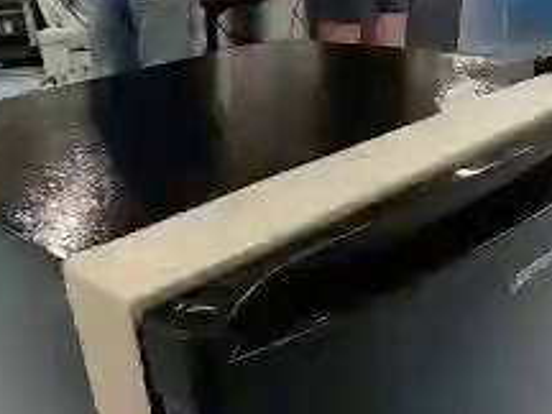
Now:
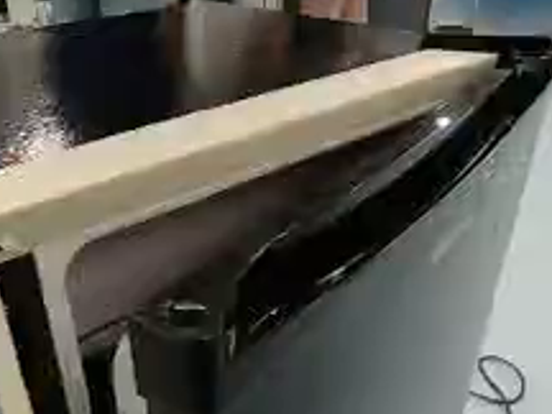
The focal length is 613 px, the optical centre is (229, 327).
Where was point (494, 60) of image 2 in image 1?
out of view
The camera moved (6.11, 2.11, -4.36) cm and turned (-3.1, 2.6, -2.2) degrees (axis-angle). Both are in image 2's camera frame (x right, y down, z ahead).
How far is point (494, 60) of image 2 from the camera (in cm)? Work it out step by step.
Match in image 1: out of view, so can't triangulate
Depth ≈ 48.7 cm
